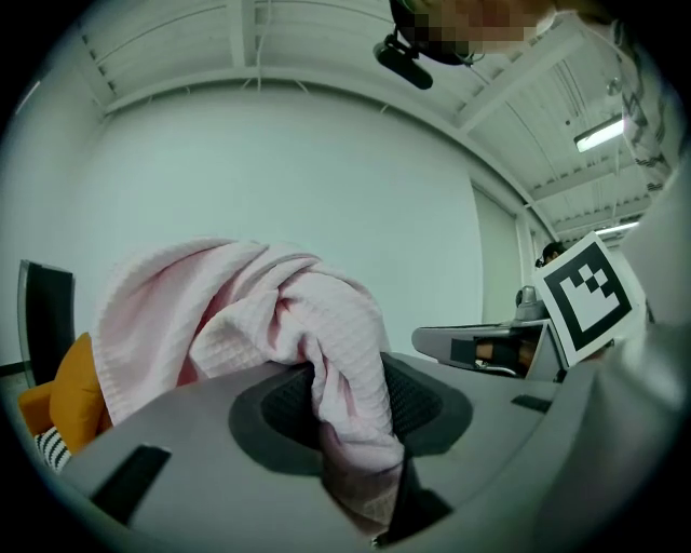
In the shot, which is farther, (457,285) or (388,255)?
(457,285)

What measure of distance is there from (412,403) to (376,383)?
0.079 feet

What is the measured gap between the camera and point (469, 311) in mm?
1045

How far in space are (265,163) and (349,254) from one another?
69.8 centimetres

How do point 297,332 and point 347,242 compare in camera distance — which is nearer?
point 297,332

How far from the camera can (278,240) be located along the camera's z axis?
731mm

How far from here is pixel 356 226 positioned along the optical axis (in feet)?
2.791

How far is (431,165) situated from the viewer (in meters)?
1.085

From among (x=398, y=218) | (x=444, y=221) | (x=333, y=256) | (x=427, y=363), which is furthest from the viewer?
(x=444, y=221)

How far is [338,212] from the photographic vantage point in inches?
32.72

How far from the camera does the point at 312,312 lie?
9.5 centimetres

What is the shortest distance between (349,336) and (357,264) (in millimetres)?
746

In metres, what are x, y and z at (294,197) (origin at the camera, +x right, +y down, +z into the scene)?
(-0.274, -0.403, 0.773)

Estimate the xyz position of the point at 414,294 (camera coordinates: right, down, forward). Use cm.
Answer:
(38.8, 11.3, 90.7)

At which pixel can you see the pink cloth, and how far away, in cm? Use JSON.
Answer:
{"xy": [347, 367], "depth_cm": 8.5}

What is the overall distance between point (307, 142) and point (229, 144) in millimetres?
479

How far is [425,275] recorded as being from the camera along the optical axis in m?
0.945

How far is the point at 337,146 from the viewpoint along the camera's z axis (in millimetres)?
877
